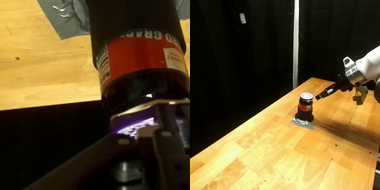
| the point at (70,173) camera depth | 10.2 cm |
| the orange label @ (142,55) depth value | 21.1 cm |
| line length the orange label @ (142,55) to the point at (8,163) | 55.3 cm |
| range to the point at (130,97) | 20.5 cm |
